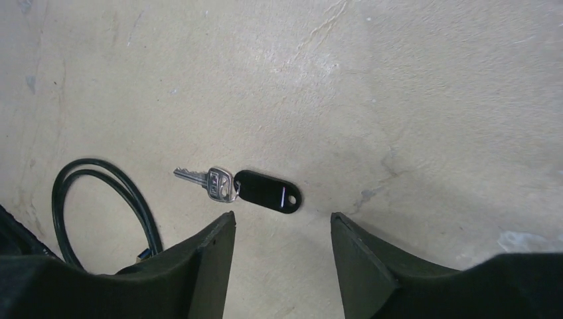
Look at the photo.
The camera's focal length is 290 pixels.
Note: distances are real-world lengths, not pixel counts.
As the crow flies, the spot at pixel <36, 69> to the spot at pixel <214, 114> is 21.7 centimeters.
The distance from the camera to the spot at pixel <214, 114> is 19.6 centimeters.
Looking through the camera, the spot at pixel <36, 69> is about 27.6 centimeters away.
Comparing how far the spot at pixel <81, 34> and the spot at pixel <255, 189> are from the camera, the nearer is the spot at pixel <255, 189>.
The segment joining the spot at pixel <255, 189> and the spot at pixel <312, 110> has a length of 6.4 centimeters.
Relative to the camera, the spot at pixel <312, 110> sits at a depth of 16.7 centimeters.
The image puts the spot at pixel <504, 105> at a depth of 12.9 centimeters.
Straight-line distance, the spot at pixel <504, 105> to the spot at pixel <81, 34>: 30.5 centimeters.
